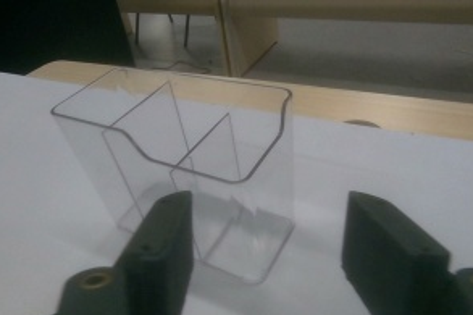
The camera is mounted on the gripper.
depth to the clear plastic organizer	221 millimetres
